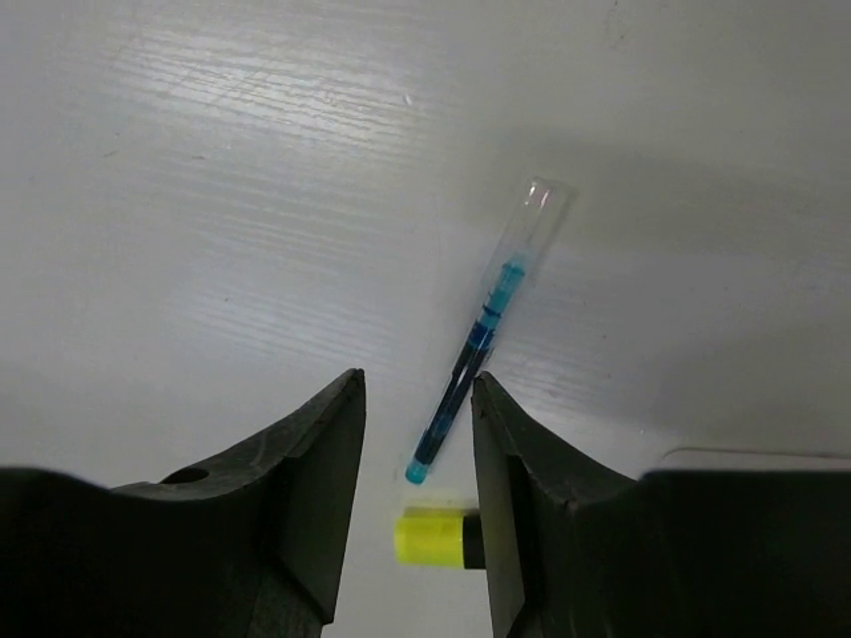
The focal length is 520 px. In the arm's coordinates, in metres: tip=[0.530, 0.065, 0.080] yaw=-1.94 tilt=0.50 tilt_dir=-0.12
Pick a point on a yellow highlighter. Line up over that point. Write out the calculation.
Yellow highlighter: at (432, 536)
Where the gripper would land: (443, 307)
Offset right in the picture ≈ -0.004 m
Offset up in the picture ≈ -0.110 m
Picture right, in the arm's axes = (cos(yaw), sin(yaw)) = (cos(-1.94), sin(-1.94)) = (-0.361, -0.933)
Picture up, in the arm's axes = (-sin(yaw), cos(yaw)) = (0.933, -0.361)
Move = offset right * picture right + offset up * picture up = -0.004 * (-0.361, -0.933) + (-0.110) * (0.933, -0.361) = (-0.101, 0.043) m
Target = tip + move = (0.530, 0.065) + (-0.101, 0.043) = (0.429, 0.108) m
Length of the move = sqrt((-0.101)^2 + 0.043^2) = 0.110 m
Lined up before the move (within 0.02 m)? 0.110 >= 0.02, so no
